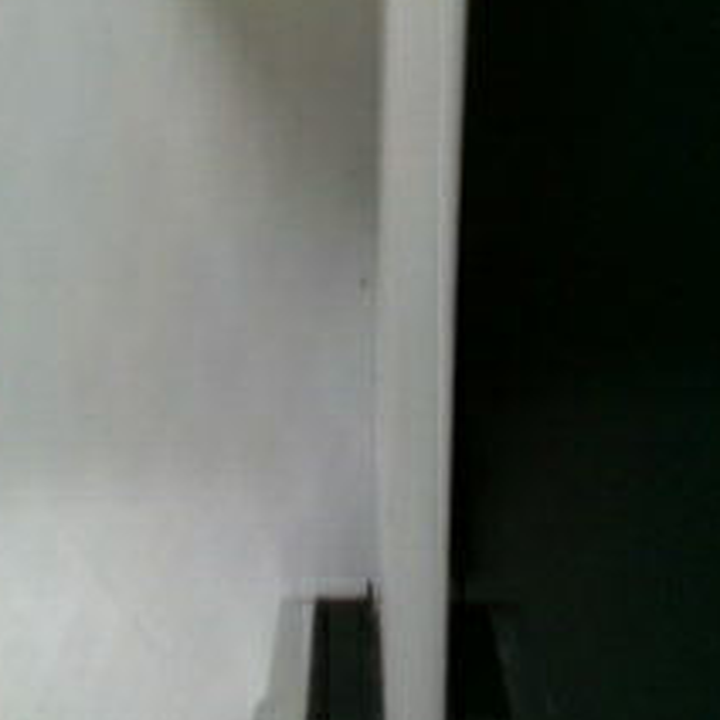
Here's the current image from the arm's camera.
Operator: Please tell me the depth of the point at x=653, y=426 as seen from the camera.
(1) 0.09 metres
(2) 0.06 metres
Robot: (1)
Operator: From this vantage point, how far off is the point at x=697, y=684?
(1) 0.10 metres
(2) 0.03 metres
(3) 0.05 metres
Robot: (1)
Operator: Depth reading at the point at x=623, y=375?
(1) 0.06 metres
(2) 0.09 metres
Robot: (2)
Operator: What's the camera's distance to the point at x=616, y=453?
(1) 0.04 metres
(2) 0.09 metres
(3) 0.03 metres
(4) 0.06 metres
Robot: (2)
